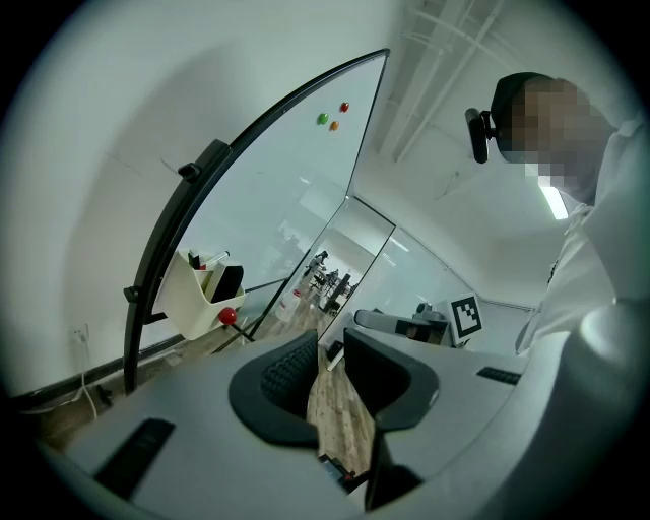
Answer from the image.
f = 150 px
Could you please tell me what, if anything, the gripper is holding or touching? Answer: The gripper doesn't appear to be holding or touching anything.
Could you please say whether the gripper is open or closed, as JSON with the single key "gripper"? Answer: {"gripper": "open"}
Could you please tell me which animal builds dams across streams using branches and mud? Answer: Beavers build dams across streams using branches and mud.
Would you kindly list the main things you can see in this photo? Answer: In view are a whiteboard with colourful round magnets, a pale holder with pens and a dark block, a person in a white top and dark cap, a black-and-white square marker, a wooden-looking floor, white walls and the gripper's black fingers.
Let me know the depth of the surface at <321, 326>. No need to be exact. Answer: approximately 2.9 m
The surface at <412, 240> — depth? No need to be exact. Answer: approximately 2.2 m
